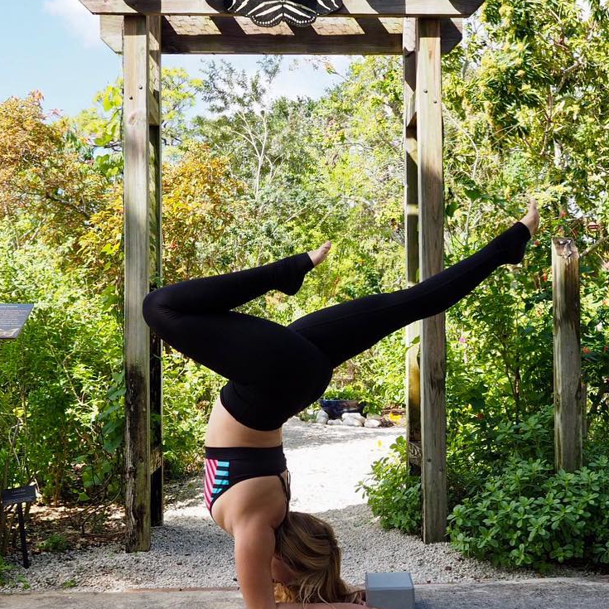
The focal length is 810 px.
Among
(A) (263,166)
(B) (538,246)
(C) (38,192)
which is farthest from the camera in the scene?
(A) (263,166)

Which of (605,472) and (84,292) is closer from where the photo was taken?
(605,472)

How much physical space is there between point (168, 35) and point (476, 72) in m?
8.99

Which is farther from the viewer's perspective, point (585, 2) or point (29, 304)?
point (585, 2)

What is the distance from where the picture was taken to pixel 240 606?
307cm

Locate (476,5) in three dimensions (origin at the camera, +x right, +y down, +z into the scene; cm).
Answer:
(85, -148, 404)

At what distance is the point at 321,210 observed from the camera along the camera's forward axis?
57.8 feet

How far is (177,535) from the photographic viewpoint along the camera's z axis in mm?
4492

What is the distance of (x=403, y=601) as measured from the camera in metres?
2.82

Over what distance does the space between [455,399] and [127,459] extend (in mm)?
1769

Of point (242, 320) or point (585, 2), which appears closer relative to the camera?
point (242, 320)

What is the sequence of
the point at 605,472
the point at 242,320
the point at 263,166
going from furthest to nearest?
1. the point at 263,166
2. the point at 605,472
3. the point at 242,320

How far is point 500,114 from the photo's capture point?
1179 cm

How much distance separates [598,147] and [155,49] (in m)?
9.36

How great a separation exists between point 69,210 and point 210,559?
264 inches

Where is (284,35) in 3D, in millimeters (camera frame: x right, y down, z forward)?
(-114, -1526, 4606)

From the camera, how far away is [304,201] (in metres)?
17.7

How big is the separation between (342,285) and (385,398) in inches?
193

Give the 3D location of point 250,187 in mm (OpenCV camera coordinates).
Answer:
(-1459, -3156, 21869)

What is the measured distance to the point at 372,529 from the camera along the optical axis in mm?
4631

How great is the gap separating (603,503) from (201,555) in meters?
1.98

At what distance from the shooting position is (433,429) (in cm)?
398

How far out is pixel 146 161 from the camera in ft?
12.8
